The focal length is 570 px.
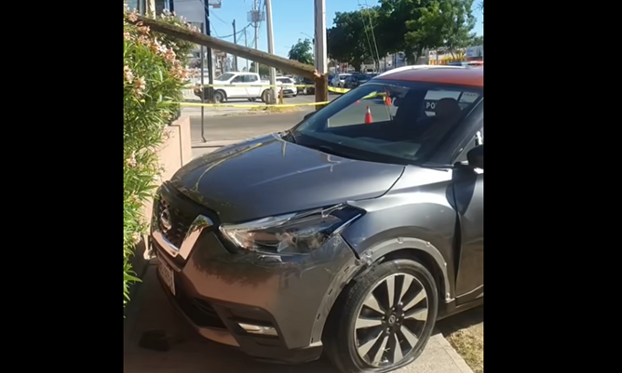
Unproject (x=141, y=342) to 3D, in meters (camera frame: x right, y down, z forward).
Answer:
(-1.05, 0.97, 3.51)

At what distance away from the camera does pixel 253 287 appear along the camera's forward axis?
2.72 m

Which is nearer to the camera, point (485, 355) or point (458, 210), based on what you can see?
point (485, 355)

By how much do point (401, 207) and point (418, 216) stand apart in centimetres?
11

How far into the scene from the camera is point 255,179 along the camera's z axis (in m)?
3.23

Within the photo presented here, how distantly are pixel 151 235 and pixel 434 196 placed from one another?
1774 mm

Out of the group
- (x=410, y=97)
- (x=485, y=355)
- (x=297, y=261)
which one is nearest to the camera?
(x=485, y=355)

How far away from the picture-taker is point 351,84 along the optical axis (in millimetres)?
33784

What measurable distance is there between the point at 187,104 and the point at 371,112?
4.71m

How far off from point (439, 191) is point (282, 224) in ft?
3.10

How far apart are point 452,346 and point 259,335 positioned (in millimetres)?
1405

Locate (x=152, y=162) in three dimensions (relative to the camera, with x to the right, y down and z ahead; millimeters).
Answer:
(-1019, -155, 3641)

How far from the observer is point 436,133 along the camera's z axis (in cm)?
362

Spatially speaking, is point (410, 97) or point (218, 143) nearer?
point (410, 97)

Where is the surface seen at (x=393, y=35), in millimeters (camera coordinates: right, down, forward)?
(2970, -5437, 20474)

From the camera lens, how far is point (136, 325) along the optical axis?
3.72 meters

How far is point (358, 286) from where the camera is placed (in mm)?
2849

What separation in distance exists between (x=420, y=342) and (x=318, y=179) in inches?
43.3

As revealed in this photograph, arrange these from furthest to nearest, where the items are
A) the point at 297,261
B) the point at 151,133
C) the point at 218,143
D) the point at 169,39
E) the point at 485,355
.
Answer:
1. the point at 218,143
2. the point at 169,39
3. the point at 151,133
4. the point at 297,261
5. the point at 485,355

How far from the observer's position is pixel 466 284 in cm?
329

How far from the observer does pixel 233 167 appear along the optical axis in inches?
137

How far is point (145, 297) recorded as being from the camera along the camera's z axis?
413cm

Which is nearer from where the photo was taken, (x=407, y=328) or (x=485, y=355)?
(x=485, y=355)
